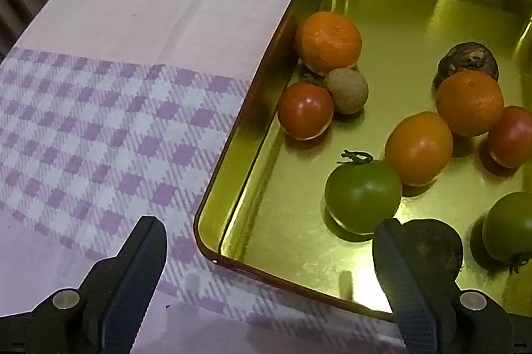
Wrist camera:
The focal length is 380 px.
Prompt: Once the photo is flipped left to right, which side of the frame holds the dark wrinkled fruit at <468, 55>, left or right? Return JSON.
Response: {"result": "left"}

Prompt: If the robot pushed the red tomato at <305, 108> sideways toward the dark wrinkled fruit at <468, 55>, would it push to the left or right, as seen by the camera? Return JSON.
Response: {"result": "right"}

